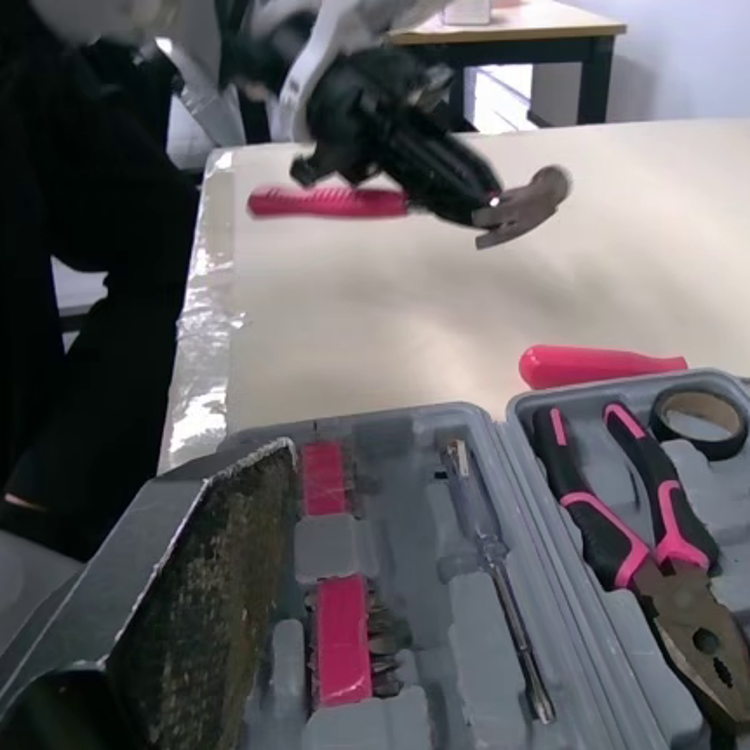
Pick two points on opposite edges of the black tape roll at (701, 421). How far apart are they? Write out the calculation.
Actual span ≈ 4.2 cm
Edges: (655, 403), (744, 438)
Span in the image = √((744 − 655)² + (438 − 403)²) = 96 px
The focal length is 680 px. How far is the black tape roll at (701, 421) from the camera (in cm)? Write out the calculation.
Depth = focal length × actual span ÷ span in the image = 680 × 4.2 ÷ 96 = 29.8 cm
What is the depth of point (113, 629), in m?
0.06
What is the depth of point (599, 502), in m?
0.27
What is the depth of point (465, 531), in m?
0.27
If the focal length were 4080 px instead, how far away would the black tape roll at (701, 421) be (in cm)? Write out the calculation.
Depth = focal length × actual span ÷ span in the image = 4080 × 4.2 ÷ 96 = 178.5 cm
